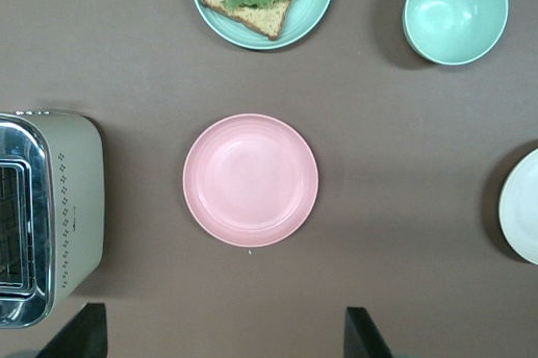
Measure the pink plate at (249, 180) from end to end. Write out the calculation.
Physical span ~ 20.3 cm
Endpoints: (182, 180), (318, 180)
Apparent span = 318 - 182 = 136 px
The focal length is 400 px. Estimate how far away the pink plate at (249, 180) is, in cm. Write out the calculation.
Depth = focal length * physical span / apparent span = 400 * 20.3 / 136 = 59.7 cm
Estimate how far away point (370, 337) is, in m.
0.125
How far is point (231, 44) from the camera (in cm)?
58.6
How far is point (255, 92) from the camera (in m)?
0.597
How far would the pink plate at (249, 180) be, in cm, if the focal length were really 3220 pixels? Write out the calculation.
Depth = focal length * physical span / apparent span = 3220 * 20.3 / 136 = 480.6 cm
